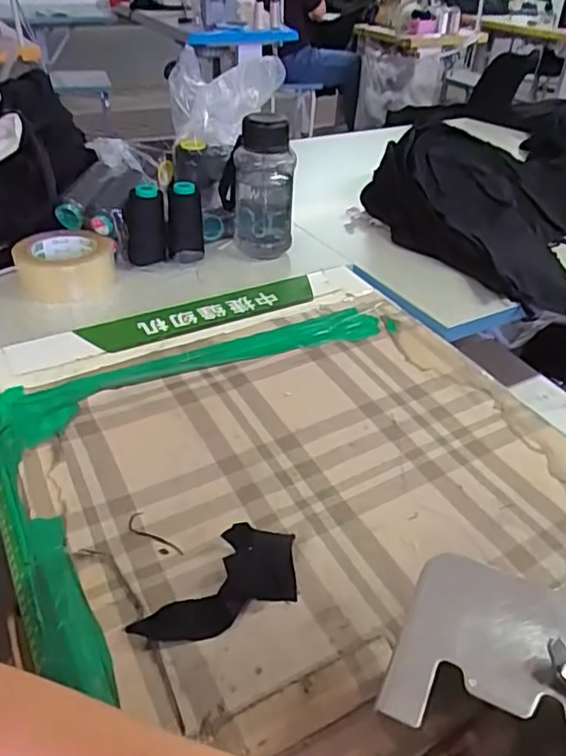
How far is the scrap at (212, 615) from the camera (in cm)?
43.9
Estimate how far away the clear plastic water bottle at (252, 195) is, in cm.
86.8
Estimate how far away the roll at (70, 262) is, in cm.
79.6
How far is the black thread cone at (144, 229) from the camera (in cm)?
82.2
